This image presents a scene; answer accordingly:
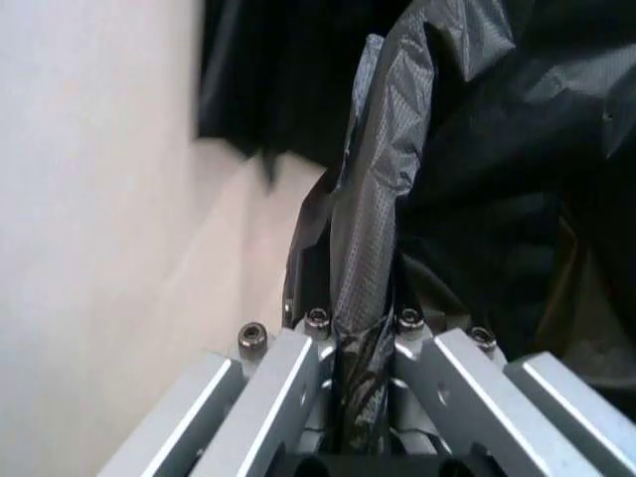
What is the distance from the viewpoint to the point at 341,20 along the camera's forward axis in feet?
0.972
